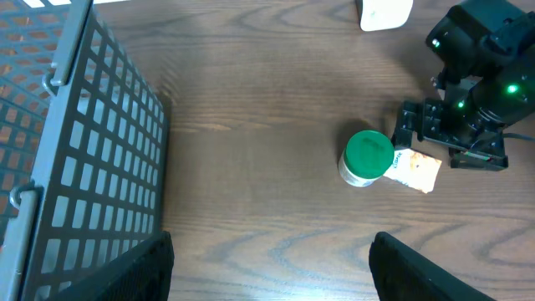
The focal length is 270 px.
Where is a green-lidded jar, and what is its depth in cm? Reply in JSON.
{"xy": [366, 159], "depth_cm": 36.8}
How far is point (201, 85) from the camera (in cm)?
53.1
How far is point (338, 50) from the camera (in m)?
0.53
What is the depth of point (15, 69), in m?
0.40
